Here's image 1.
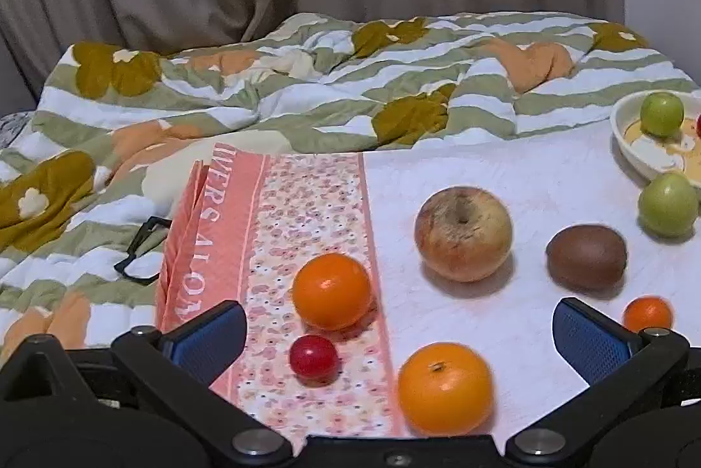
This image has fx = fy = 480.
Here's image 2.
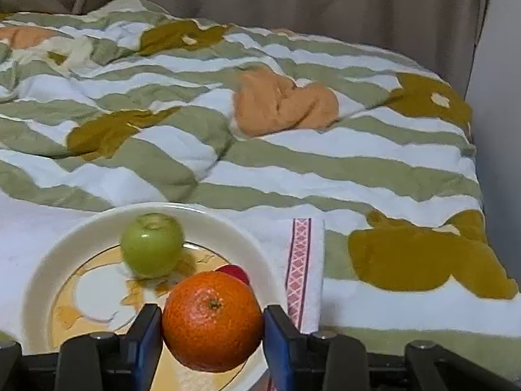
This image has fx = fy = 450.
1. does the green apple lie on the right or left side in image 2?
Left
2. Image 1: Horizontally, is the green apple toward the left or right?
Right
